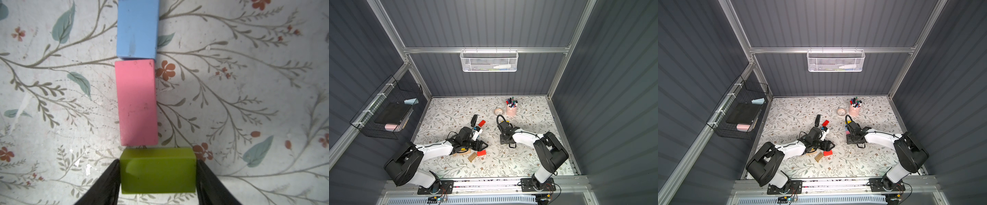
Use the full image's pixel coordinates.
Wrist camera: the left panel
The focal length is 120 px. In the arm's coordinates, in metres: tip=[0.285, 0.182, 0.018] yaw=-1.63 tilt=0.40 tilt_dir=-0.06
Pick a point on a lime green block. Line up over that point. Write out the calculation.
Lime green block: at (157, 172)
Going straight down, the gripper lands at: (160, 166)
Error right in the image ≈ -0.002 m
Error up in the image ≈ -0.001 m
Image right, in the arm's axes = (cos(yaw), sin(yaw)) = (cos(-1.63), sin(-1.63)) = (-0.059, -0.998)
Image up, in the arm's axes = (-sin(yaw), cos(yaw)) = (0.998, -0.059)
Move = error right * image right + error up * image up = -0.002 * (-0.059, -0.998) + (-0.001) * (0.998, -0.059) = (-0.001, 0.002) m
Goal = tip + move = (0.285, 0.182) + (-0.001, 0.002) = (0.284, 0.184) m
Distance to move = sqrt((-0.001)^2 + 0.002^2) = 0.002 m
Lined up before moving (within 0.02 m)? 0.002 < 0.02, so yes
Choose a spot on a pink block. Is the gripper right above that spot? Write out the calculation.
Pink block: at (136, 103)
Going straight down, the gripper lands at: (160, 166)
Error right in the image ≈ -0.017 m
Error up in the image ≈ 0.049 m
Image right, in the arm's axes = (cos(yaw), sin(yaw)) = (cos(-1.63), sin(-1.63)) = (-0.059, -0.998)
Image up, in the arm's axes = (-sin(yaw), cos(yaw)) = (0.998, -0.059)
Move = error right * image right + error up * image up = -0.017 * (-0.059, -0.998) + 0.049 * (0.998, -0.059) = (0.050, 0.014) m
Goal = tip + move = (0.285, 0.182) + (0.050, 0.014) = (0.335, 0.196) m
Distance to move = sqrt(0.050^2 + 0.014^2) = 0.052 m
Lined up (within 0.02 m)? 0.052 >= 0.02, so no
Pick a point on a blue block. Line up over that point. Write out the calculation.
Blue block: at (136, 30)
Going straight down, the gripper lands at: (160, 166)
Error right in the image ≈ -0.017 m
Error up in the image ≈ 0.097 m
Image right, in the arm's axes = (cos(yaw), sin(yaw)) = (cos(-1.63), sin(-1.63)) = (-0.059, -0.998)
Image up, in the arm's axes = (-sin(yaw), cos(yaw)) = (0.998, -0.059)
Move = error right * image right + error up * image up = -0.017 * (-0.059, -0.998) + 0.097 * (0.998, -0.059) = (0.098, 0.011) m
Goal = tip + move = (0.285, 0.182) + (0.098, 0.011) = (0.383, 0.193) m
Distance to move = sqrt(0.098^2 + 0.011^2) = 0.099 m
Lined up before moving (within 0.02 m)? 0.099 >= 0.02, so no
